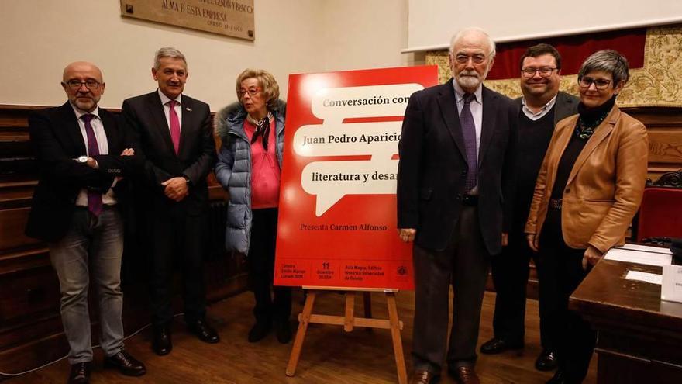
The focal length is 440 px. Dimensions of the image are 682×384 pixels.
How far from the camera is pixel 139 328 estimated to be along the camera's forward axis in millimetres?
2729

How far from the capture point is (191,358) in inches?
93.4

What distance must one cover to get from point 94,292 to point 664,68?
371 centimetres

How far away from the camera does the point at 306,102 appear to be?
7.35 ft

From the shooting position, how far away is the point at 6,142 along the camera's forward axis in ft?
6.93

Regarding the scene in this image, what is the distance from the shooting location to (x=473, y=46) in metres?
1.76

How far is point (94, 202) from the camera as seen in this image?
202cm

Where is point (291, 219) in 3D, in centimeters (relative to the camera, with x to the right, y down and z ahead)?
(-25, 14, 220)

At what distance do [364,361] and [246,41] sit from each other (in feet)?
8.36

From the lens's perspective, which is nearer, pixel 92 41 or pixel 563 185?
pixel 563 185

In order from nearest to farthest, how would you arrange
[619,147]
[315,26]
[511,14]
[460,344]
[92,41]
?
1. [619,147]
2. [460,344]
3. [92,41]
4. [511,14]
5. [315,26]

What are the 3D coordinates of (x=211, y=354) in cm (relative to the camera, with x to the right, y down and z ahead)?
(-71, 88, 241)

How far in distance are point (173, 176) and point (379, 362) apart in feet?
4.79

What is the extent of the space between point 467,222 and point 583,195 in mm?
455

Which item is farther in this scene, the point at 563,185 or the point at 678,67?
the point at 678,67

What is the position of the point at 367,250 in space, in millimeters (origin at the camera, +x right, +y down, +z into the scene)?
(127, 281, 2111)

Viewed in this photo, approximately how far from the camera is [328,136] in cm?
219

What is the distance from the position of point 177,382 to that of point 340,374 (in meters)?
0.79

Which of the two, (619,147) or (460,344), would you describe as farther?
(460,344)

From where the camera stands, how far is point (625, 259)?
140cm

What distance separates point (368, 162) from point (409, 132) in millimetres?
341

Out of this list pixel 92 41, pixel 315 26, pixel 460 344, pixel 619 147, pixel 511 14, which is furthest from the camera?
pixel 315 26

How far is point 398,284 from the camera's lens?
2068 mm
